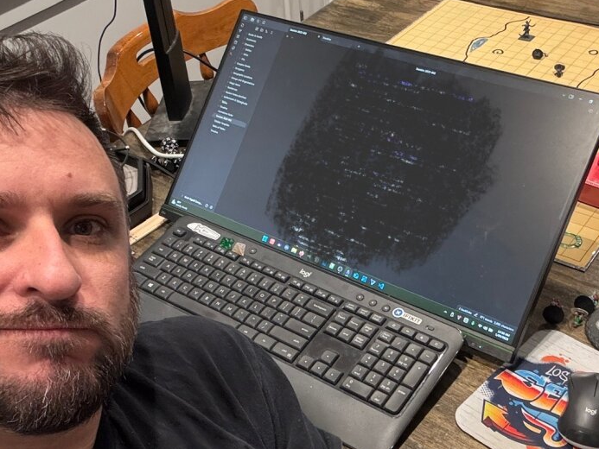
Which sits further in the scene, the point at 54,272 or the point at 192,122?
the point at 192,122

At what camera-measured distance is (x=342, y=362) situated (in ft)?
3.10

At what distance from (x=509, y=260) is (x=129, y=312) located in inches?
17.8

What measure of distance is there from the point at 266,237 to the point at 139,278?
19 cm

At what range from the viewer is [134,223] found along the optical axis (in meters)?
1.29

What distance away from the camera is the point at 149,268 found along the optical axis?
1.12 metres

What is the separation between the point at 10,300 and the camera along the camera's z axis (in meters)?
0.72

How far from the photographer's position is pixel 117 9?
2.53m

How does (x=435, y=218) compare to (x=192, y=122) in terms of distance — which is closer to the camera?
(x=435, y=218)

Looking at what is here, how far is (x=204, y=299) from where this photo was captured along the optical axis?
3.49 ft

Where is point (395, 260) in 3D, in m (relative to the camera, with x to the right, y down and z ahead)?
(0.12, 0.05, 1.00)

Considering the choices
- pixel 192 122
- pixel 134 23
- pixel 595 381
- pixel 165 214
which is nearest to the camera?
pixel 595 381

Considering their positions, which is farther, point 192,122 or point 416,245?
point 192,122

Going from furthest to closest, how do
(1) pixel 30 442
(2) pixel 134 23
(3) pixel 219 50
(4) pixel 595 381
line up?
(2) pixel 134 23 → (3) pixel 219 50 → (4) pixel 595 381 → (1) pixel 30 442

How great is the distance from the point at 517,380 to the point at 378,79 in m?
0.44

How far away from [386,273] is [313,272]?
0.34 ft

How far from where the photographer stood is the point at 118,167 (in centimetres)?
103

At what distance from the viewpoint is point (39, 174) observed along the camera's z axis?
29.9 inches

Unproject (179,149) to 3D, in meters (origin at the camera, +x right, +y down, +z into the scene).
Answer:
(-0.22, -0.14, 1.41)

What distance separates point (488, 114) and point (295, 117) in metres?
0.28

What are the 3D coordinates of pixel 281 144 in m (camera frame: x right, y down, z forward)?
(-0.03, -0.11, 1.11)

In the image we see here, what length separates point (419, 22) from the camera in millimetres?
1715

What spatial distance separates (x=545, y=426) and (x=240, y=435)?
0.35 meters
